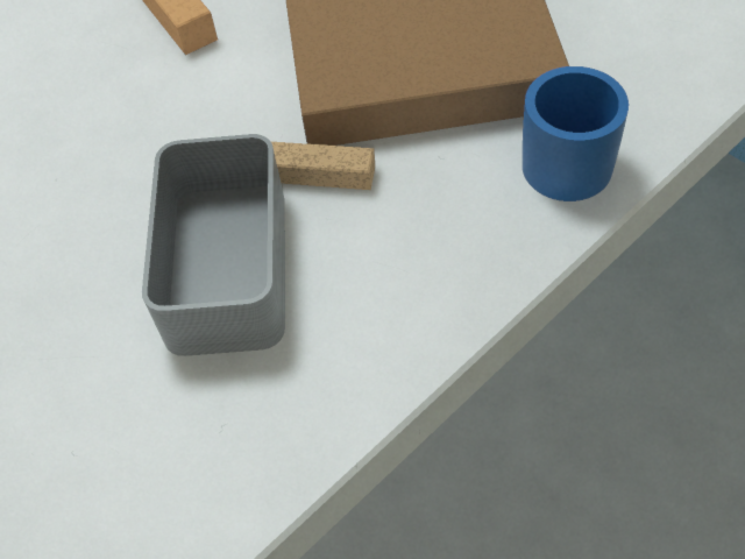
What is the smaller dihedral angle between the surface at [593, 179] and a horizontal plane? 88 degrees
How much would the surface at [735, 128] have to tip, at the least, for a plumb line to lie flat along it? 1 degree
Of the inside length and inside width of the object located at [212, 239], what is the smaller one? 45mm
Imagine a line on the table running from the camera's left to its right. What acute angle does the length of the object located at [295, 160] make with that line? 9 degrees
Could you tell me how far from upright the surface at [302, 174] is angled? 1 degree
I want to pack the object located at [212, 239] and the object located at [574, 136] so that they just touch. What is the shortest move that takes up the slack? 105mm
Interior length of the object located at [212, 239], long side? 81mm
